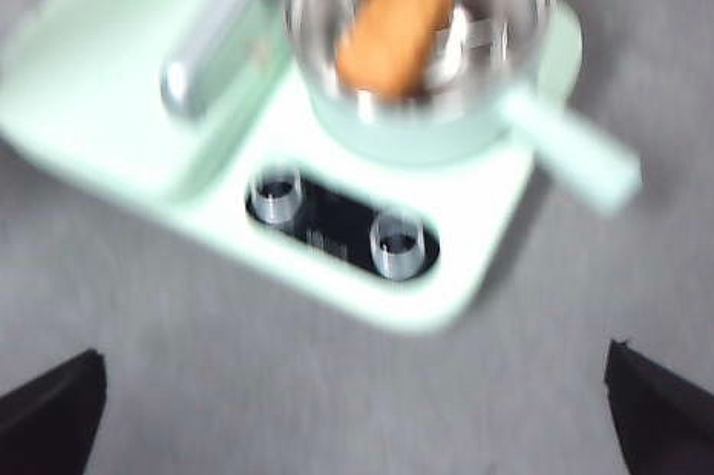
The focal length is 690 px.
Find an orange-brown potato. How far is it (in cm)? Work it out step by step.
Pixel: (382, 54)
Edge pixels: (359, 9), (433, 43)
Apparent span = √((433 − 359)² + (43 − 9)²) = 81 px
Actual span ≈ 4.6 cm
Distance from the camera = focal length × actual span / apparent span = 690 × 4.6 / 81 = 39.2 cm
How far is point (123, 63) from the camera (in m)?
0.462
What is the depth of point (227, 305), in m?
0.484
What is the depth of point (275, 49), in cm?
46.6
